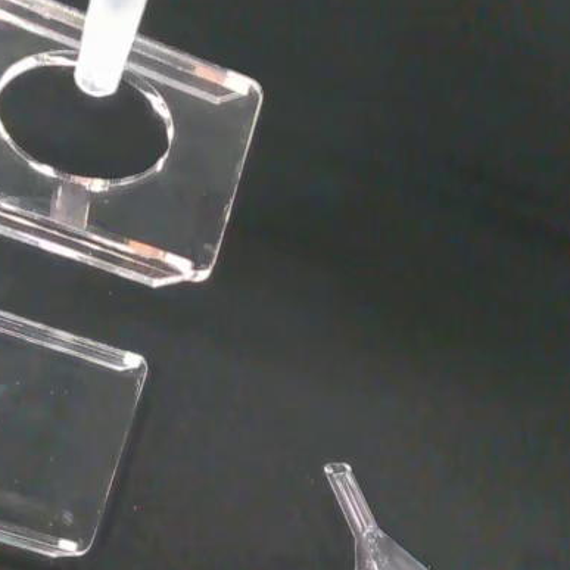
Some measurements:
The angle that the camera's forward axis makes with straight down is 40 deg.
